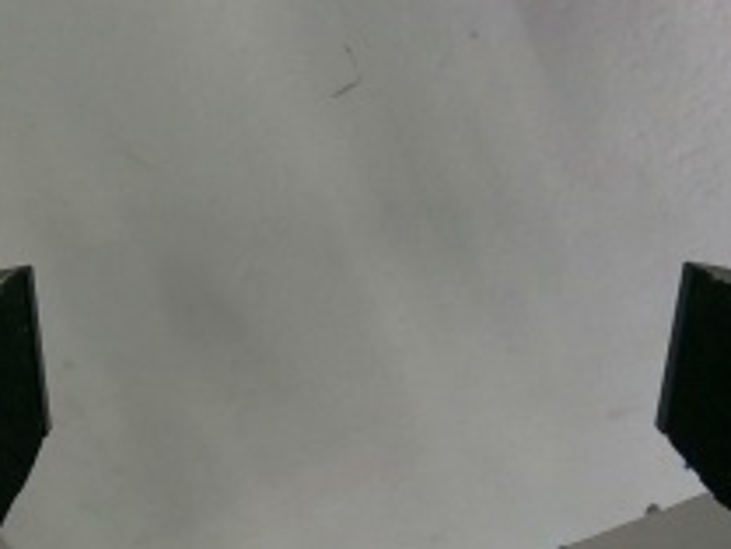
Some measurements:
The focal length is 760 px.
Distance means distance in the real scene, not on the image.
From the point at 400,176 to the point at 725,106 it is 0.06 m.
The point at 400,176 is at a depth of 0.13 m.
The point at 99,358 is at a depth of 0.14 m.
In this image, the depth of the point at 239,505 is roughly 0.15 m.
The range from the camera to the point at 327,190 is 0.13 m.
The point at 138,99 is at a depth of 0.12 m.
